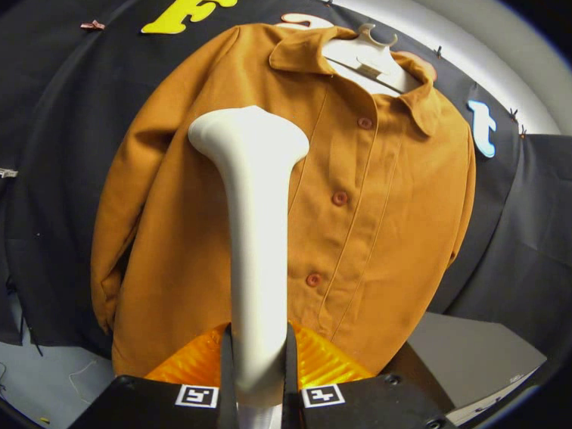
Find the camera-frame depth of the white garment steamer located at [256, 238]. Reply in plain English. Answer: Seen from the camera, the white garment steamer located at [256, 238] lies at a depth of 12.1 centimeters.
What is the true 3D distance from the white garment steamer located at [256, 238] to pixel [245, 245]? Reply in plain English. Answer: Between the white garment steamer located at [256, 238] and pixel [245, 245], the distance is 0.7 centimeters.
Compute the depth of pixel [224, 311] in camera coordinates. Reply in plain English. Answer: Looking through the camera, pixel [224, 311] is about 23.2 centimeters away.
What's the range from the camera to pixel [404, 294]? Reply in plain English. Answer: The depth of pixel [404, 294] is 25.3 centimeters.
